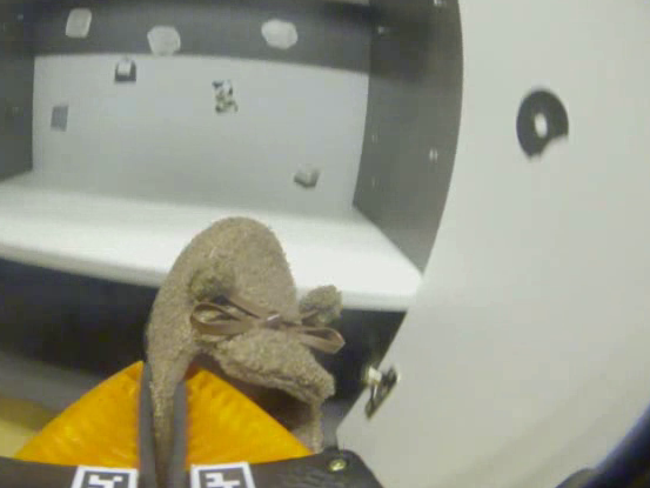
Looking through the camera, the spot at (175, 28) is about 15.9 inches away.
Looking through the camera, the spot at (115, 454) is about 2.9 inches away.
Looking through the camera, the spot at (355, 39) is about 18.4 inches away.
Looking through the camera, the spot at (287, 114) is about 19.4 inches away.
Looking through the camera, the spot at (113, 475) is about 2.3 inches away.
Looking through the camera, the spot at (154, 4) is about 14.9 inches away.
